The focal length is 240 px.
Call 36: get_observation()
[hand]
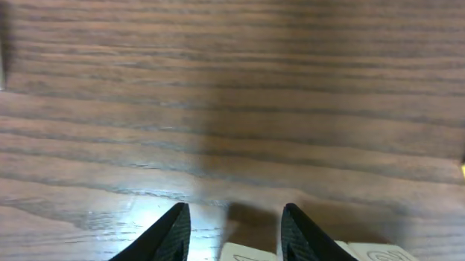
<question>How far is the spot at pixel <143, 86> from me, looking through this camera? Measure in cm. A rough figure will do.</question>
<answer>13 centimetres or so.</answer>
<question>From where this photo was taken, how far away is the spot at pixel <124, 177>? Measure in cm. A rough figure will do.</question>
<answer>13 centimetres or so.</answer>
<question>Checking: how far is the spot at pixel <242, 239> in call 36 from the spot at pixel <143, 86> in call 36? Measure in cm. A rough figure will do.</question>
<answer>Somewhere around 10 centimetres.</answer>
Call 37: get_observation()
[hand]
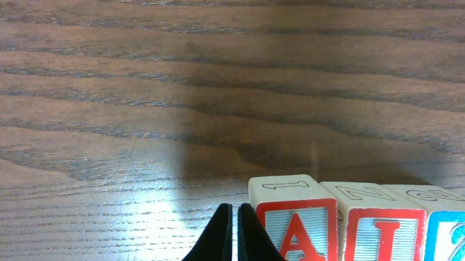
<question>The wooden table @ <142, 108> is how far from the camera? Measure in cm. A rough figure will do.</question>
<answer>Around 11 centimetres.</answer>
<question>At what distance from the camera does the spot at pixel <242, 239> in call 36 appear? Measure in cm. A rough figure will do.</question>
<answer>Somewhere near 13 centimetres.</answer>
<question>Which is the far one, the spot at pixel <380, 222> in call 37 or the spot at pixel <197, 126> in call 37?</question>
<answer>The spot at pixel <197, 126> in call 37 is further.</answer>
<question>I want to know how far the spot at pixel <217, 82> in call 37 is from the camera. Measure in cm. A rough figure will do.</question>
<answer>Around 11 centimetres.</answer>
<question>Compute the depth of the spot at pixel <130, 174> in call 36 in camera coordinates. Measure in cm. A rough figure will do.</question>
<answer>It's about 13 centimetres away.</answer>
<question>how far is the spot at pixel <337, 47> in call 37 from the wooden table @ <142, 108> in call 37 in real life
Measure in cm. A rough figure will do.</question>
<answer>Just about 9 centimetres.</answer>
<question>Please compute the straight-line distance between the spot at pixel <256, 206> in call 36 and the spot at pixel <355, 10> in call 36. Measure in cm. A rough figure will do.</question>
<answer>I get 12 centimetres.</answer>
